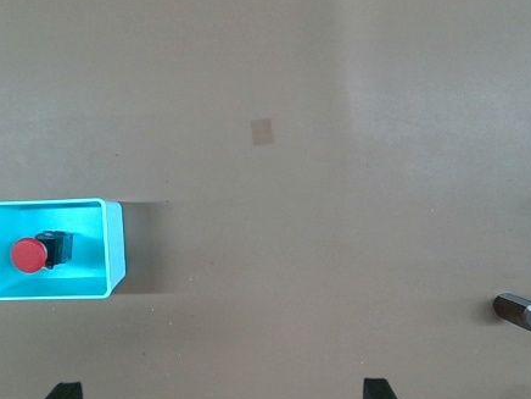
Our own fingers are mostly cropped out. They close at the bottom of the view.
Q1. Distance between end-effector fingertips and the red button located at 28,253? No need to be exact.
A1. 0.41 m in a straight line.

